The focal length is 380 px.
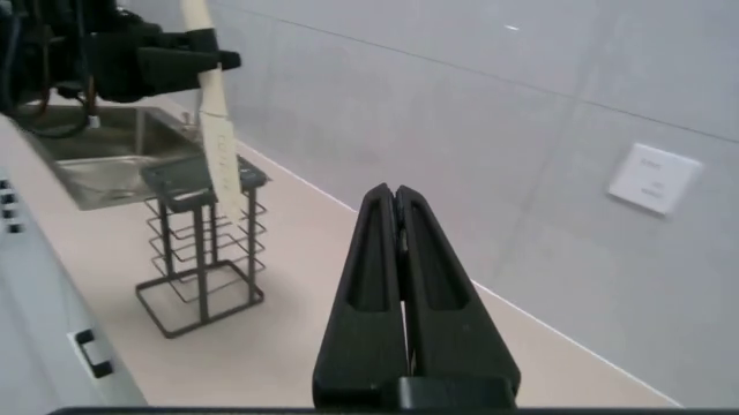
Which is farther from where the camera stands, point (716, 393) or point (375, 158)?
point (375, 158)

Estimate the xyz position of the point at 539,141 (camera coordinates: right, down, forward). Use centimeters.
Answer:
(28.4, -11.3, 61.4)

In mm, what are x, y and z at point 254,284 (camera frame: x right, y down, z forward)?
(-172, 114, 570)

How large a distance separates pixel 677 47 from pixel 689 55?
18 millimetres

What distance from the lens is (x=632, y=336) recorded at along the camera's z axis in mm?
603

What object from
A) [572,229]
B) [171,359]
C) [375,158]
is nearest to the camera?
[171,359]

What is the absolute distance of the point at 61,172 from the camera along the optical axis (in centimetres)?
78.3

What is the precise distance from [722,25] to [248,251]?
682 mm

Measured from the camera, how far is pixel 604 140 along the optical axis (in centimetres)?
55.1

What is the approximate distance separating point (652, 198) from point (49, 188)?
1.057 m

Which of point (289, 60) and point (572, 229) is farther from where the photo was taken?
point (289, 60)

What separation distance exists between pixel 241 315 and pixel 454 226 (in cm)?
45.0

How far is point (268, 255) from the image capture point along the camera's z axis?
0.660 m

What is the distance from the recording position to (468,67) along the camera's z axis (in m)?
0.675

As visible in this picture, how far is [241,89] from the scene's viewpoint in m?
1.149

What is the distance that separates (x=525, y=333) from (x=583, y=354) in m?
0.091

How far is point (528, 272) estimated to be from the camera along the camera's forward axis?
69.4 centimetres

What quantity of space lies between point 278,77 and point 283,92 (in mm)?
45

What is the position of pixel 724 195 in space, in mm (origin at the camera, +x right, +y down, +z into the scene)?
(472, -19, 489)

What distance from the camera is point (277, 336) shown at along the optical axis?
0.511 meters

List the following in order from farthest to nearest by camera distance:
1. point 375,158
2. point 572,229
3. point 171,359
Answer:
point 375,158, point 572,229, point 171,359

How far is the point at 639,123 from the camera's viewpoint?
1.702ft

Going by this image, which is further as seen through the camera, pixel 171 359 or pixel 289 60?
pixel 289 60
